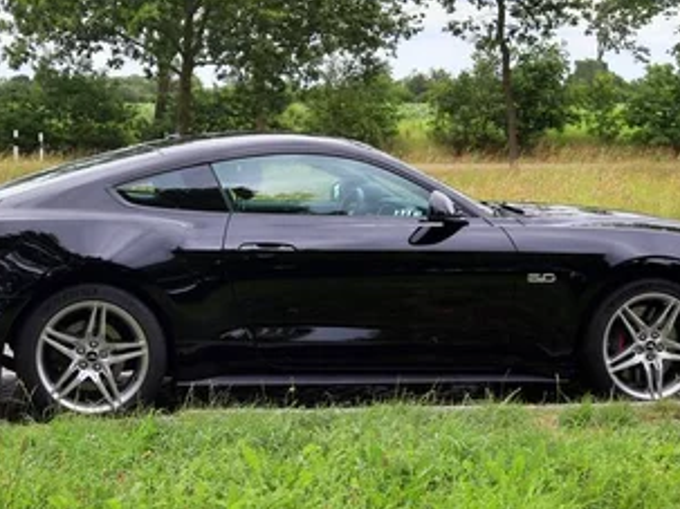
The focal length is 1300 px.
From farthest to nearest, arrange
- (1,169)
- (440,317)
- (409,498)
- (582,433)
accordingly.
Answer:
(1,169)
(440,317)
(582,433)
(409,498)

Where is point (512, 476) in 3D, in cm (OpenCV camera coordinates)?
(62, 80, 469)

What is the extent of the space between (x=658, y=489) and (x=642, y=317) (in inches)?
93.0

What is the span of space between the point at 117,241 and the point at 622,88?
41.8 m

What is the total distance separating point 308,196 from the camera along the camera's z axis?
6.72 meters

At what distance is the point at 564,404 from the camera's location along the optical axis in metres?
6.28

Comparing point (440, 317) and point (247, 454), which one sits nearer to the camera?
point (247, 454)

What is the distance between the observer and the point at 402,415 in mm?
5698

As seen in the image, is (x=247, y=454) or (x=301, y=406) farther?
(x=301, y=406)

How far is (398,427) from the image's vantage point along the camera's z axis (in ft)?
17.8

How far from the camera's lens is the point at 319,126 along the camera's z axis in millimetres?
43435

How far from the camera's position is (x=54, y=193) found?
658cm

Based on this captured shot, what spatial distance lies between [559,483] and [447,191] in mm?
2453

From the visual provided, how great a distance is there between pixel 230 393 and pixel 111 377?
0.89 meters

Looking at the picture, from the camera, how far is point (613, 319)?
678cm

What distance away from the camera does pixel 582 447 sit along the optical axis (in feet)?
16.7

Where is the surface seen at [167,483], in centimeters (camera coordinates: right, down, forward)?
(-62, 82, 462)

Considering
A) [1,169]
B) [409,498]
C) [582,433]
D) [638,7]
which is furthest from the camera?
[638,7]

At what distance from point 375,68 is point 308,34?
5.32 meters

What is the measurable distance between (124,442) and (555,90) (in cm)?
4173

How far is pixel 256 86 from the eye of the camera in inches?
1613

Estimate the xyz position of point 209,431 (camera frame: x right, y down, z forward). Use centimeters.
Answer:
(-54, 73, 535)

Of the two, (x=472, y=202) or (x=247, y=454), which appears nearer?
(x=247, y=454)
